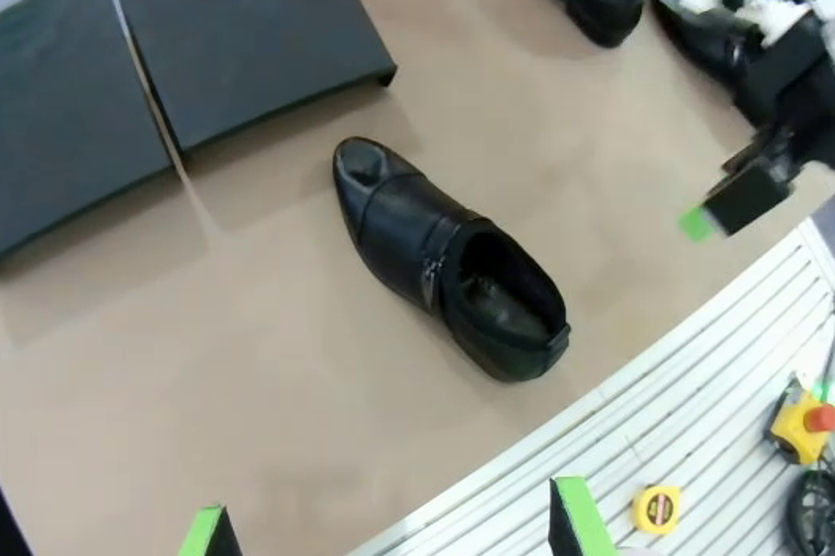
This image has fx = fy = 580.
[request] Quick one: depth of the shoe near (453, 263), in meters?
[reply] approximately 0.444 meters
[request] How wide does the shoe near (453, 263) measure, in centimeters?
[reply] approximately 9.6 centimeters
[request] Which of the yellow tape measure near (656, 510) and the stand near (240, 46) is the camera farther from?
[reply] the yellow tape measure
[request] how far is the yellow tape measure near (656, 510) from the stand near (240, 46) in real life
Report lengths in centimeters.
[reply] approximately 68.0 centimeters
